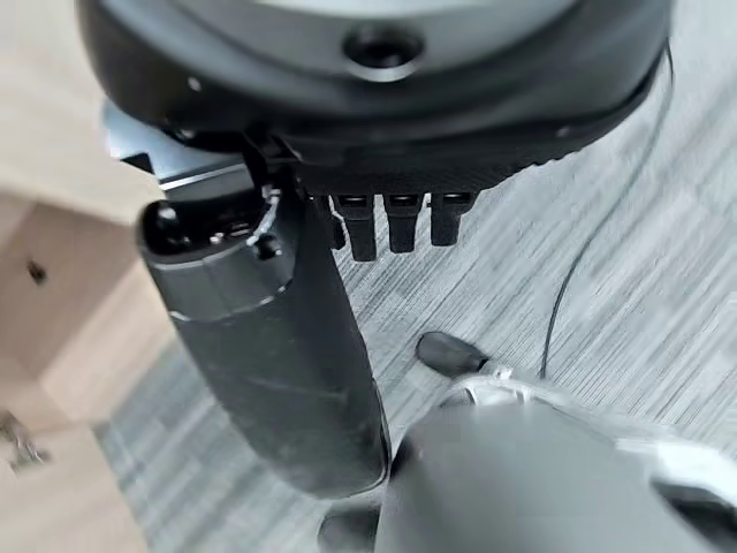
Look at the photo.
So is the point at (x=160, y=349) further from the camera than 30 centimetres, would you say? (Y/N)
Y
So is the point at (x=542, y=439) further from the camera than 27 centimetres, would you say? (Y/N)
N
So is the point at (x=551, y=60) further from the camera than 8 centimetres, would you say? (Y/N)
N
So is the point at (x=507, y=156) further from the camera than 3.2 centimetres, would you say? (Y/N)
Y
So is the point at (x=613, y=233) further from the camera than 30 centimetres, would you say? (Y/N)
Y
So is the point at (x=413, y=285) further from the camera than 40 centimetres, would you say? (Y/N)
Y
